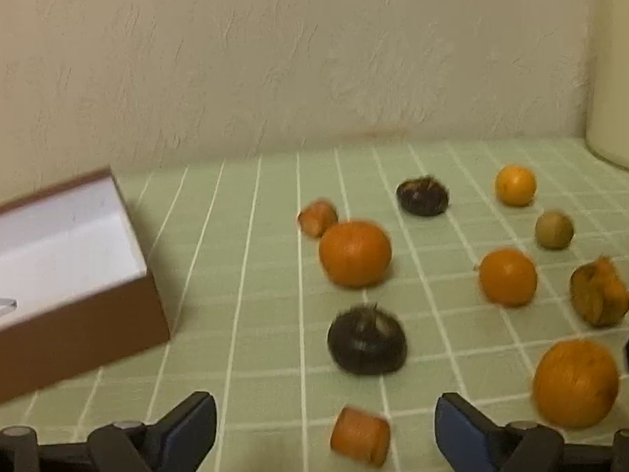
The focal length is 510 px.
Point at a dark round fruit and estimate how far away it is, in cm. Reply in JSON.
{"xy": [422, 196], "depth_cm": 36.9}
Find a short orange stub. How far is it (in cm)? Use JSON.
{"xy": [361, 436], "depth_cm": 19.6}
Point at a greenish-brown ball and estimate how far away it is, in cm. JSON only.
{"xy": [553, 229], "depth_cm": 31.6}
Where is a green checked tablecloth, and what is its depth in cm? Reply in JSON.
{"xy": [238, 310], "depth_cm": 29.9}
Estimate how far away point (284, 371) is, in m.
0.253
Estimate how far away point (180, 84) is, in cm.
48.9
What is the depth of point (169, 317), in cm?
29.7
